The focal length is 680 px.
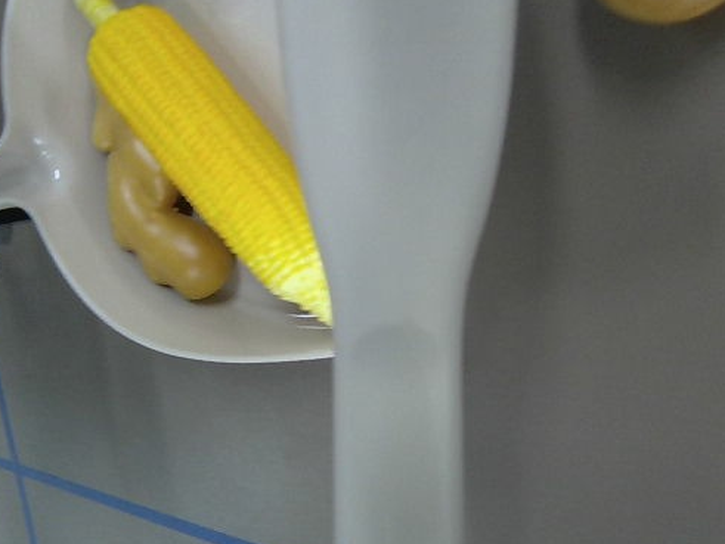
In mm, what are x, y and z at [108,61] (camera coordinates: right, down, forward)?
(-114, -95, 305)

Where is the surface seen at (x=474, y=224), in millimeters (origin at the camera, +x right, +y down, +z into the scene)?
(21, -9, 129)

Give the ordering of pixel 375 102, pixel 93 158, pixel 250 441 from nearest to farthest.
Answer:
pixel 375 102
pixel 93 158
pixel 250 441

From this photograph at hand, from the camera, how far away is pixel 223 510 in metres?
0.407

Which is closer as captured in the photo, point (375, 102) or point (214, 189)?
point (375, 102)

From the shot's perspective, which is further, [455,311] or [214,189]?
[214,189]

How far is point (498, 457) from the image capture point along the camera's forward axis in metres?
0.293

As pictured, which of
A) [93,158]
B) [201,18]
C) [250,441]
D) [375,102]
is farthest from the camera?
[250,441]

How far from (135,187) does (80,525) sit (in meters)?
0.317

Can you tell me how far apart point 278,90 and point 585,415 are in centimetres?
19.0

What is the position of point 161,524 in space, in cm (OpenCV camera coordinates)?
(-13.5, 17.0, 44.8)

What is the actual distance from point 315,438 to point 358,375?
23.6 centimetres

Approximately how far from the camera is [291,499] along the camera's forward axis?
371 millimetres

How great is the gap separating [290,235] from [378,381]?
15.6 cm

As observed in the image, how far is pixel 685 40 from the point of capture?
22.2 centimetres

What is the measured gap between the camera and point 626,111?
0.235 metres

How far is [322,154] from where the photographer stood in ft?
0.423

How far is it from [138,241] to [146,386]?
13.0 cm

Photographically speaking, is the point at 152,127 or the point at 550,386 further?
the point at 152,127

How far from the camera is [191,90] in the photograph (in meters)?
0.295

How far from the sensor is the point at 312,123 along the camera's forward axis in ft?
0.426

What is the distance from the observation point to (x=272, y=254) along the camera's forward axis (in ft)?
0.904

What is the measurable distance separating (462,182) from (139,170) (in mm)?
236
